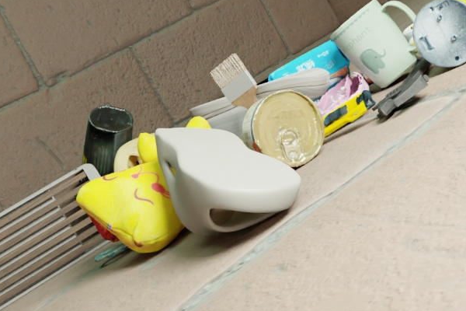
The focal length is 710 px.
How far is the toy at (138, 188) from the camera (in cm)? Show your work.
Edge pixels: (78, 205), (155, 136)
True size parallel to the image plane: about 12.1 cm
Size in the image = sqrt((155 - 78)^2 + (205 - 136)^2) = 103 px
Depth = focal length * true size / size in the image = 710 * 12.1 / 103 = 83.4 cm
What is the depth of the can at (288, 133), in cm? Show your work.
Edge pixels: (242, 129), (324, 129)
True size parallel to the image plane: about 9.2 cm
Size in the image = 324 - 242 = 82 px
Depth = focal length * true size / size in the image = 710 * 9.2 / 82 = 79.7 cm
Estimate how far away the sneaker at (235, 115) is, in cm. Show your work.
Edge pixels: (192, 115), (324, 70)
True size parallel to the image plane: about 18.8 cm
Size in the image = sqrt((324 - 192)^2 + (115 - 70)^2) = 139 px
Depth = focal length * true size / size in the image = 710 * 18.8 / 139 = 96.0 cm
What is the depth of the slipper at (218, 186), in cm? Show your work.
Edge pixels: (165, 181), (301, 181)
True size parallel to the image plane: about 13.4 cm
Size in the image = 301 - 165 = 136 px
Depth = focal length * true size / size in the image = 710 * 13.4 / 136 = 70.0 cm
